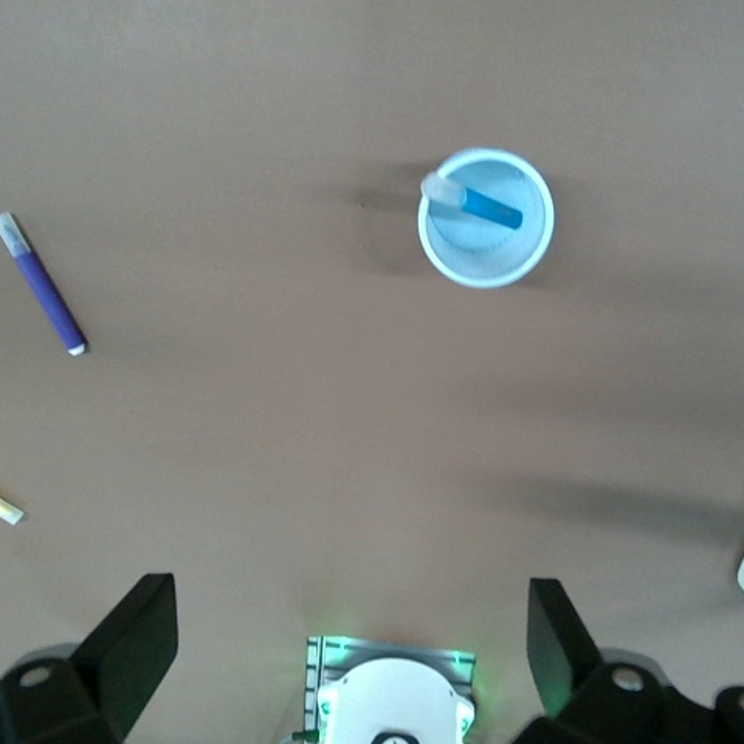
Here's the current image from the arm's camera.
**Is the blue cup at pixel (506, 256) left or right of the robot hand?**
Right.

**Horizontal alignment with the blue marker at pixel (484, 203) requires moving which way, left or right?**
Right.

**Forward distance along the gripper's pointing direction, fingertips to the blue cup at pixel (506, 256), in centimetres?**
29.9 cm.

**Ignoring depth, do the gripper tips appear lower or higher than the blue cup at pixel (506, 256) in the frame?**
Lower.

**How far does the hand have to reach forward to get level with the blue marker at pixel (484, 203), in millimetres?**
280 mm.

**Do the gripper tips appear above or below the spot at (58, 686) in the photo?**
Above.

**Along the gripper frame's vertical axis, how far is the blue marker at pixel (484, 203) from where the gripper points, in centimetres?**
Up: 14.9 cm.

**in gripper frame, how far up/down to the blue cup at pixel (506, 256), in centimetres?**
Up: 11.4 cm.

